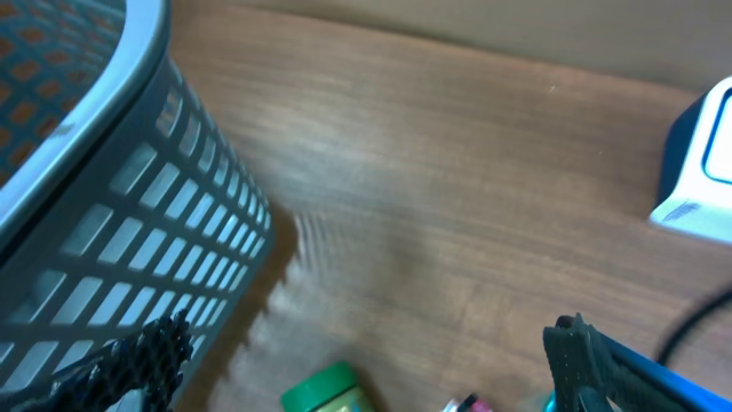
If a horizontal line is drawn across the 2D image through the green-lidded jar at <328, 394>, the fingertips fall above it.
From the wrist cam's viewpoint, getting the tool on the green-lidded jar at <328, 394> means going down.
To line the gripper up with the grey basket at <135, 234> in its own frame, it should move 129 millimetres to the left and 33 millimetres down.
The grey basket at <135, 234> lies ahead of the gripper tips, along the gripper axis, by 108 millimetres.
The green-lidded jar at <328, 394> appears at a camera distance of 294 millimetres.
